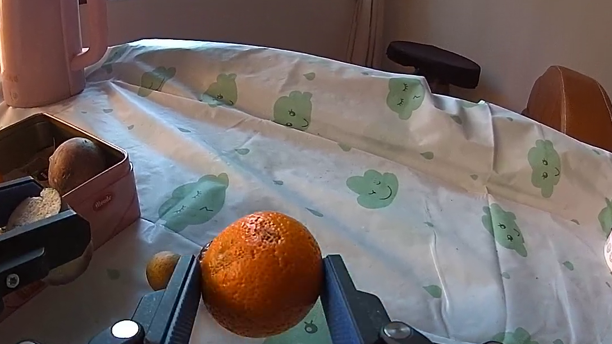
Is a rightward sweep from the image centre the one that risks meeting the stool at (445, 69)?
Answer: yes
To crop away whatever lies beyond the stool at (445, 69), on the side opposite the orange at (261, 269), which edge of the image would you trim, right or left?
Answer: right
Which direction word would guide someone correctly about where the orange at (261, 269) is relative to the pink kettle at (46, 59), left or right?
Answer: right
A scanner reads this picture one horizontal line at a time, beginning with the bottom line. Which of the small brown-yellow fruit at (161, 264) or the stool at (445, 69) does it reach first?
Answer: the small brown-yellow fruit
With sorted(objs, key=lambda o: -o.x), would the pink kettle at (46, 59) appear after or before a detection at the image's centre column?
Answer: after
